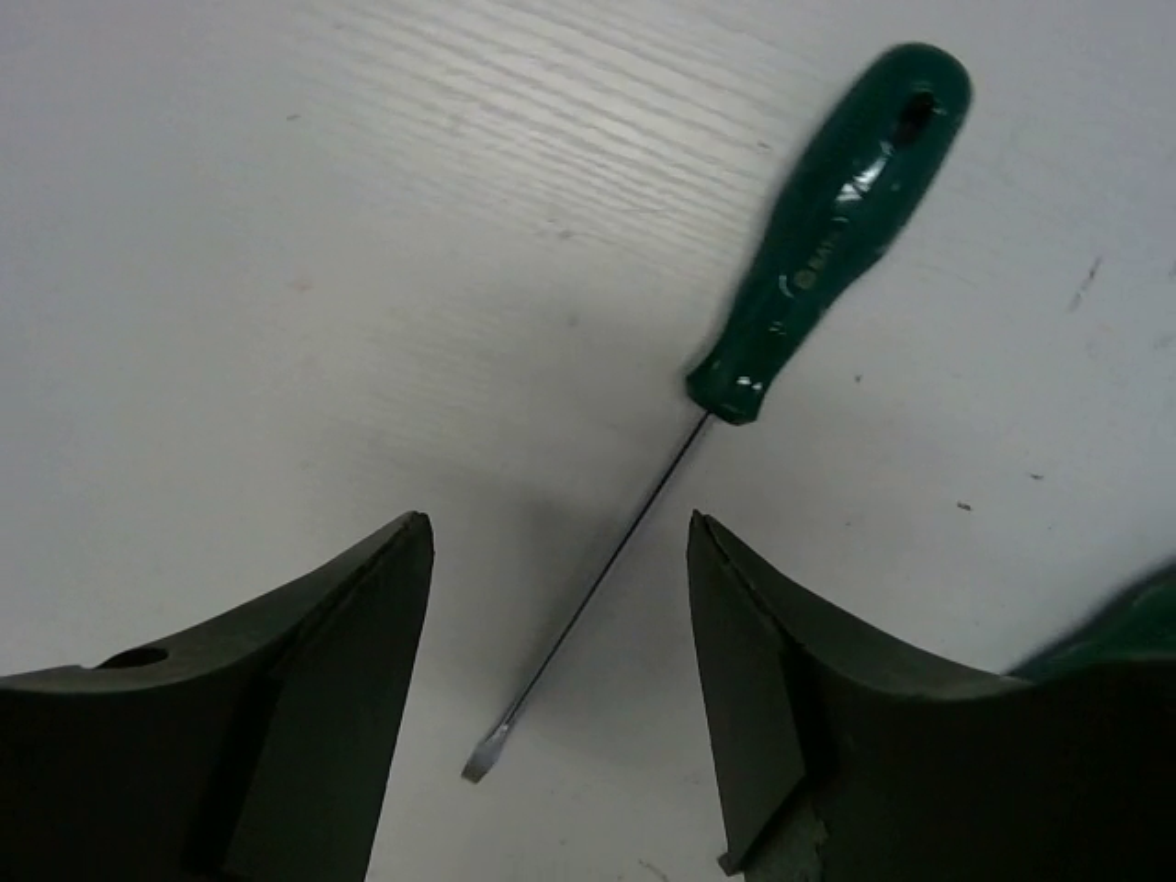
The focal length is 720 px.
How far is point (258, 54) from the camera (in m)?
0.188
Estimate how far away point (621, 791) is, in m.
0.242
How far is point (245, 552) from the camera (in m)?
0.225
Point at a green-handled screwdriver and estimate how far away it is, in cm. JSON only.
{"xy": [859, 182], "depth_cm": 16.9}
